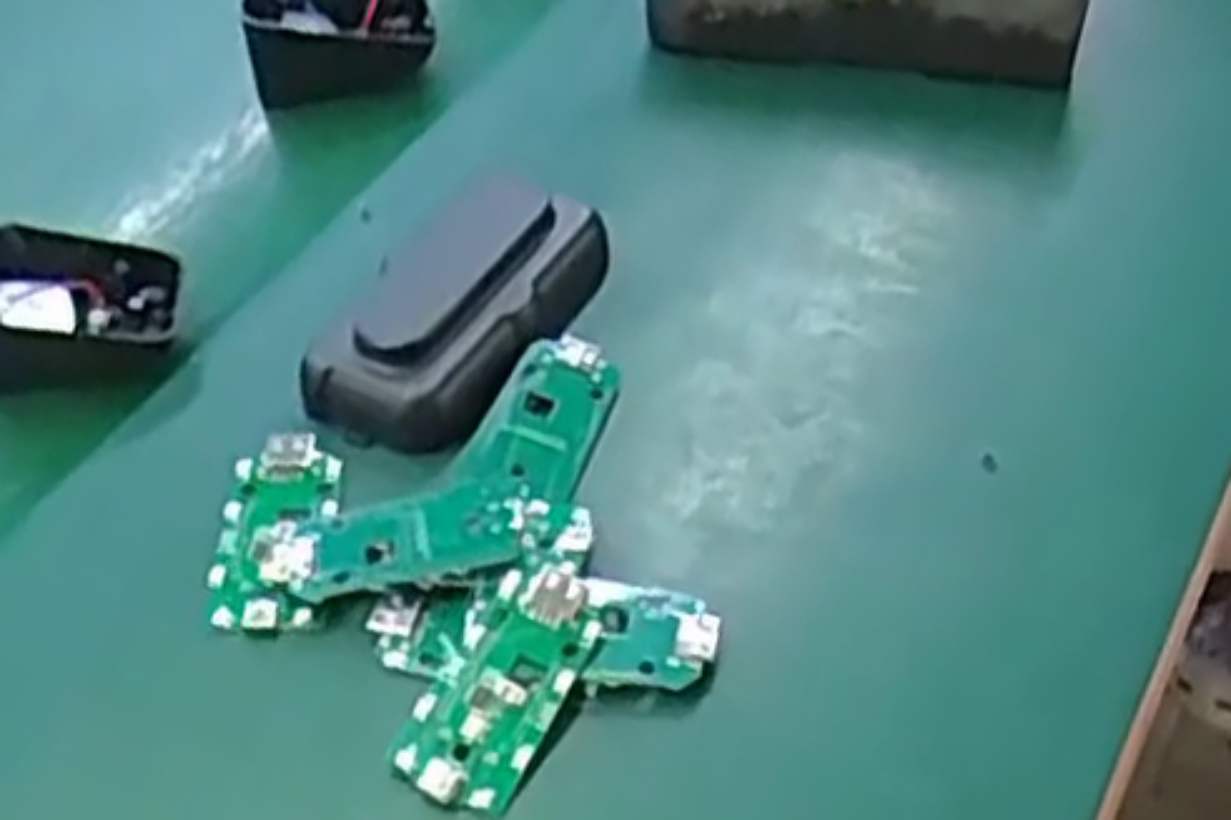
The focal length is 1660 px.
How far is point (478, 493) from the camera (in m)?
0.46
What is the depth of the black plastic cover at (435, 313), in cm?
50.5
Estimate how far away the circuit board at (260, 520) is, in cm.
45.1
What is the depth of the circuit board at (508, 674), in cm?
41.4
